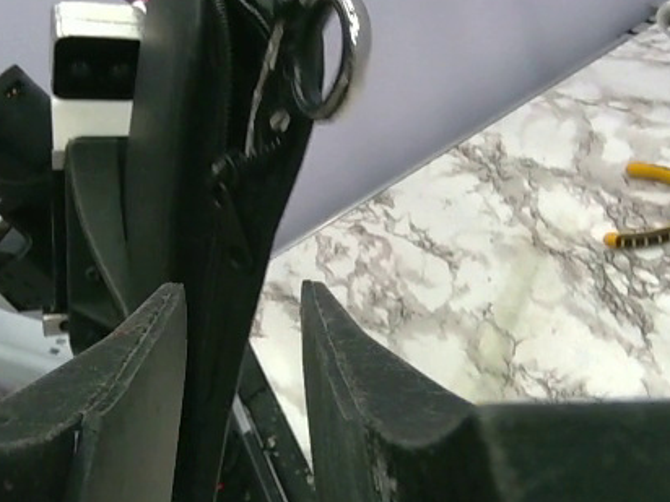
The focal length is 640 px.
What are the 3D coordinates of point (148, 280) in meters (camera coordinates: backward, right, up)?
(-0.214, -0.064, -0.010)

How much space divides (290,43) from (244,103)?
22 mm

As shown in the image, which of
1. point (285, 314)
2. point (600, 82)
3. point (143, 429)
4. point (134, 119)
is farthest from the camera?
point (600, 82)

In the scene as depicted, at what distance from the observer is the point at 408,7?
0.78 meters

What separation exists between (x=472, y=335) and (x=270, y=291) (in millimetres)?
253

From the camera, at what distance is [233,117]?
0.523 feet

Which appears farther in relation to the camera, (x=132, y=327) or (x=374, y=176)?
(x=374, y=176)

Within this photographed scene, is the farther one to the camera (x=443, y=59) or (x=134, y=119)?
(x=443, y=59)

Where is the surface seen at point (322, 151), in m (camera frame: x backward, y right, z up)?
(-0.822, -0.017, 0.128)

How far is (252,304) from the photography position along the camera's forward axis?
0.18 m

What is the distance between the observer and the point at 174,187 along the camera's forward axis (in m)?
0.17

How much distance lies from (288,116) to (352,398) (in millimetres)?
84

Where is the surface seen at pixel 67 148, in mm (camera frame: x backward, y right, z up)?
(-270, -119, 45)

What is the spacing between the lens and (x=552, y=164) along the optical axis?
73.7 centimetres

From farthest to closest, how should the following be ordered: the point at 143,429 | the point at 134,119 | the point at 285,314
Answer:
the point at 285,314 → the point at 134,119 → the point at 143,429

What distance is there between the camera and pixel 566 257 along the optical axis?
2.077 ft

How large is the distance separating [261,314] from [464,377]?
25.4cm

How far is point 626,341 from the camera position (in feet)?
1.79

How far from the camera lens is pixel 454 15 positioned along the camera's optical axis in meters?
0.81

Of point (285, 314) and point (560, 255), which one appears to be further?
point (285, 314)

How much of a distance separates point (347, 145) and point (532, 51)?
290mm

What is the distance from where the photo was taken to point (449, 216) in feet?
2.42

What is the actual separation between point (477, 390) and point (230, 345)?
414 millimetres
